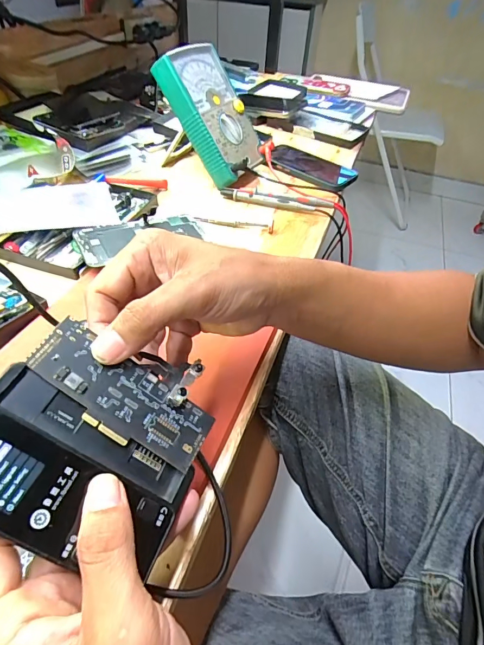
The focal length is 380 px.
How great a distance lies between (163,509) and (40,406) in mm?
78

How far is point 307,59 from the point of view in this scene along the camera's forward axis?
228.5 centimetres

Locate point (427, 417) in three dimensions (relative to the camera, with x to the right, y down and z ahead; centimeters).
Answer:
(20.3, 10.4, 41.8)

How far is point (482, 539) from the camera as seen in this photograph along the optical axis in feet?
1.042

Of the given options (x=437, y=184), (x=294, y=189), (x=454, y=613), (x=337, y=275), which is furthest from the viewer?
(x=437, y=184)

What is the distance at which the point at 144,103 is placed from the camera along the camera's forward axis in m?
0.794

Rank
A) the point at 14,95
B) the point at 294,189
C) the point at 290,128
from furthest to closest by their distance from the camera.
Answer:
the point at 290,128, the point at 14,95, the point at 294,189

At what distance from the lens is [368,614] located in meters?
0.360

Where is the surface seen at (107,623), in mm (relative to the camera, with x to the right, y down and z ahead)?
(-47, 105, 133)

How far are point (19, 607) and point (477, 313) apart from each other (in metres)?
0.345

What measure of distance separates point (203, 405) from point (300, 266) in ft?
0.404

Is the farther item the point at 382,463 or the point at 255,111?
the point at 255,111

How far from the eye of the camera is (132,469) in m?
0.191

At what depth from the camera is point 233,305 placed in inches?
8.56

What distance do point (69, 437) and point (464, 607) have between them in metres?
0.328

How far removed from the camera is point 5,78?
59.3 centimetres

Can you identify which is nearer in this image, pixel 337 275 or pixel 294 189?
pixel 337 275

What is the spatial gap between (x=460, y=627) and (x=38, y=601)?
1.023 ft

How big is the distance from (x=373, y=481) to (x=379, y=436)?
0.143ft

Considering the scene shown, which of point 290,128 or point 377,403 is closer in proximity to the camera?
point 377,403

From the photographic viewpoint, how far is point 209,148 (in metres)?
0.508

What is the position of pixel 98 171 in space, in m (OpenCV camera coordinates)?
(-0.201, -0.212, 0.536)

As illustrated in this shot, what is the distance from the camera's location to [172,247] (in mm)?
223
